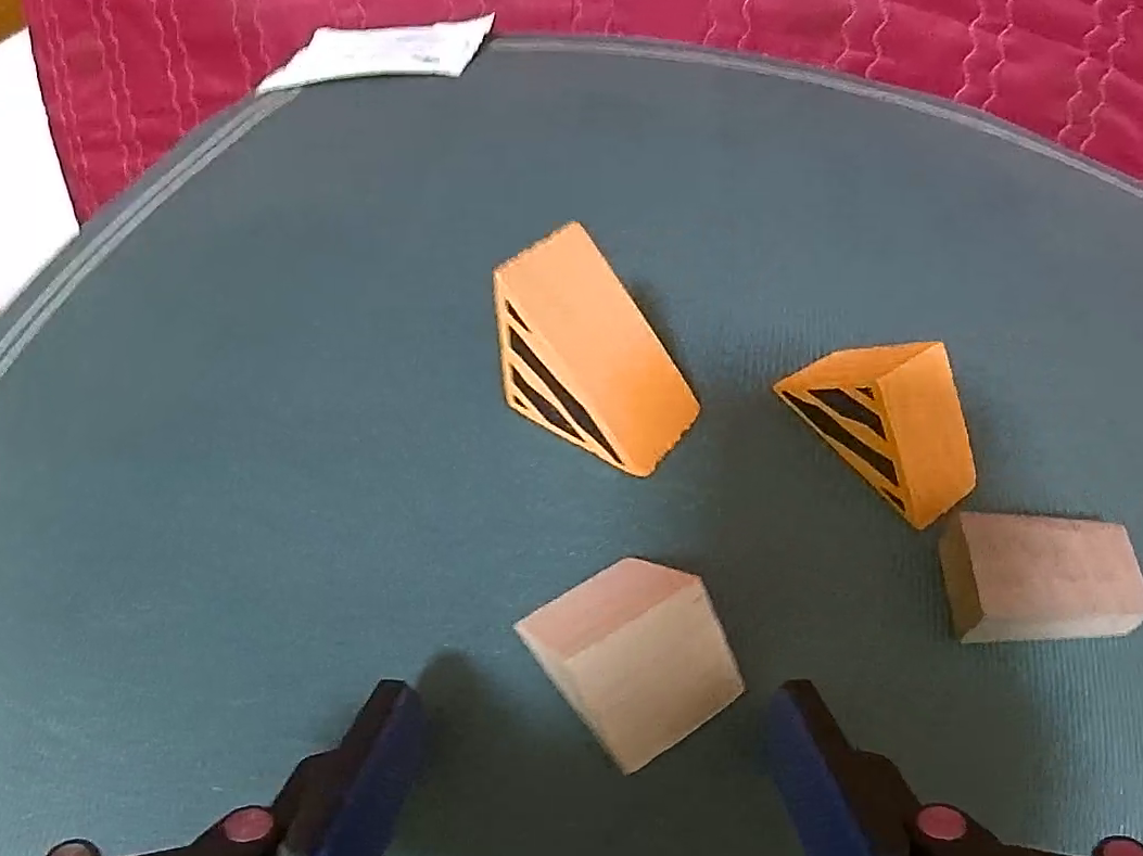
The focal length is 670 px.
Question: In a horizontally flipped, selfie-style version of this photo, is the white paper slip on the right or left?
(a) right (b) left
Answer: (a)

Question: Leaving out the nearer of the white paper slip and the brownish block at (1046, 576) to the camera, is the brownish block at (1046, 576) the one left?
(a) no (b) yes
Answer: (a)

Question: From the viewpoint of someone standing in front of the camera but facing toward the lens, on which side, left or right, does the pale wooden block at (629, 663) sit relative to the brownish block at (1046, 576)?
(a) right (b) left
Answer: (a)

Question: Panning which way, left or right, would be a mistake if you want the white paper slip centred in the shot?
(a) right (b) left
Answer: (a)

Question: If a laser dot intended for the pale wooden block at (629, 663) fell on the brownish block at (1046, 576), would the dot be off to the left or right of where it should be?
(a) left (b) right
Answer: (b)

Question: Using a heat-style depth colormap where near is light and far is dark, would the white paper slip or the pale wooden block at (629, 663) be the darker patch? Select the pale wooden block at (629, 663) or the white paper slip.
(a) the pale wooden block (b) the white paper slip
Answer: (b)

